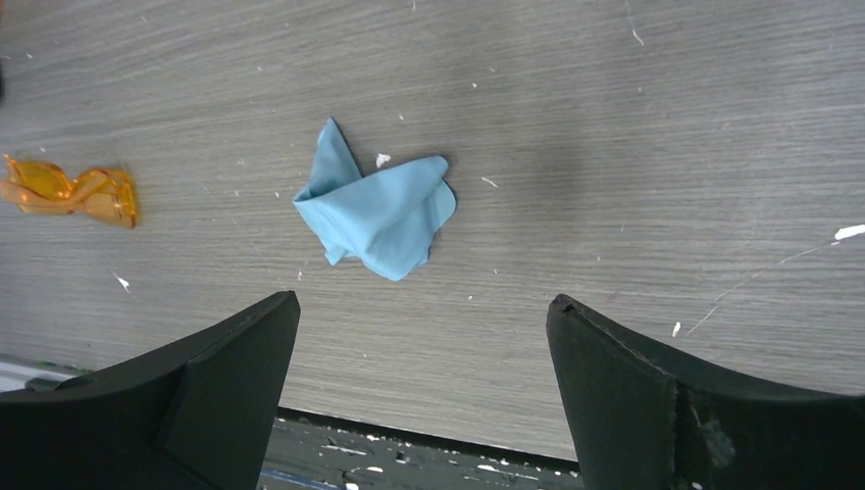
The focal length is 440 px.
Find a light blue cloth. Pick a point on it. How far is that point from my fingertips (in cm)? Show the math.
Where the fingertips would meet: pixel (418, 304), depth ≈ 14.9 cm
Light blue cloth: pixel (376, 214), depth ≈ 23.3 cm
Ahead = object depth - fingertip depth = 23.3 - 14.9 = 8.4 cm
Right of the fingertips ≈ -2.3 cm
Down from the fingertips ≈ -3.7 cm
Straight-line distance = sqrt(ahead^2 + right^2 + down^2) = sqrt(8.4^2 + (-2.3)^2 + (-3.7)^2) = 9.5 cm
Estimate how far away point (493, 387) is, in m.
0.279
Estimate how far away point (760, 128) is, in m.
0.190
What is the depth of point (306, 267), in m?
0.304
